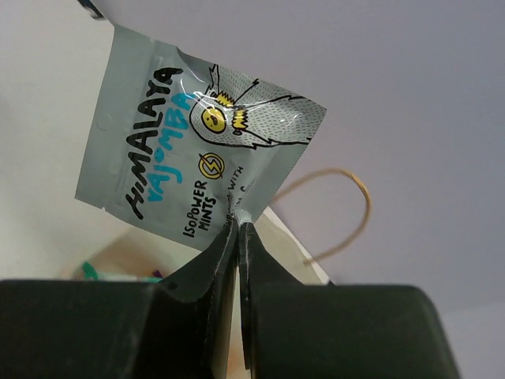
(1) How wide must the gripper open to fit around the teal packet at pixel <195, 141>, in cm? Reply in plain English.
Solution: The width of the teal packet at pixel <195, 141> is 9.8 cm.
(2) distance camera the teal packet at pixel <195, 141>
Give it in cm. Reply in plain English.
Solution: The camera is separated from the teal packet at pixel <195, 141> by 14.1 cm.
